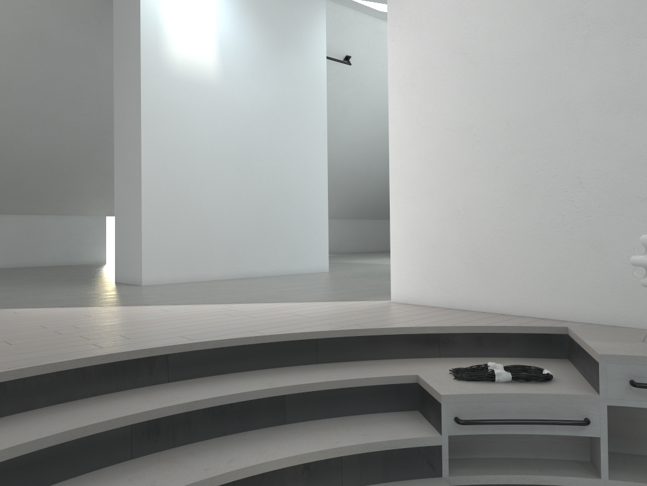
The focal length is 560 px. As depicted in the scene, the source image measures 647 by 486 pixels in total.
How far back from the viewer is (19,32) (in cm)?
703

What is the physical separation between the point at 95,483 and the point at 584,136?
9.59 ft

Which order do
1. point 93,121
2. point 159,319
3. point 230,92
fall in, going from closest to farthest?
point 159,319, point 230,92, point 93,121

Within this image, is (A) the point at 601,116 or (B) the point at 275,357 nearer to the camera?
(B) the point at 275,357

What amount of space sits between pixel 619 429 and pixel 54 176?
9.05m

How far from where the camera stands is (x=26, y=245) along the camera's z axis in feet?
31.9

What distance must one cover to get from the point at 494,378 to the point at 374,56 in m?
8.52

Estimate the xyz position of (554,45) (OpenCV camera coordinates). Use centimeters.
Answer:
(135, -105, 328)

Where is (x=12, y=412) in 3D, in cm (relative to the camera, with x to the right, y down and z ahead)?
(-121, 72, 217)

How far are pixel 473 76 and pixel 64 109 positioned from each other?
6696 mm

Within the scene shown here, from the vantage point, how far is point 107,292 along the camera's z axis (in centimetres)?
514

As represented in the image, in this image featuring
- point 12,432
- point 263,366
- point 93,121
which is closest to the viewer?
point 12,432

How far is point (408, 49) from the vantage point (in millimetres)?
4082

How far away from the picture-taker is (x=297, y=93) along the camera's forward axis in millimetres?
7296

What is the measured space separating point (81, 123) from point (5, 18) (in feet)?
6.74

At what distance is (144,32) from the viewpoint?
19.3ft

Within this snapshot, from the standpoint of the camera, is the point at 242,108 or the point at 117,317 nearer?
the point at 117,317

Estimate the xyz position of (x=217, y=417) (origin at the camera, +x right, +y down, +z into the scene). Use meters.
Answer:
(-0.45, 0.81, 2.39)

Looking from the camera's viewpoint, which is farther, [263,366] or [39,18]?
[39,18]

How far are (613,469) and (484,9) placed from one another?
108 inches

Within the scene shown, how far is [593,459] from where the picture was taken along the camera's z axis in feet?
8.06

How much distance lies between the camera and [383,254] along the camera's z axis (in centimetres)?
1359

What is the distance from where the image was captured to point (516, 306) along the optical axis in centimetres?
346
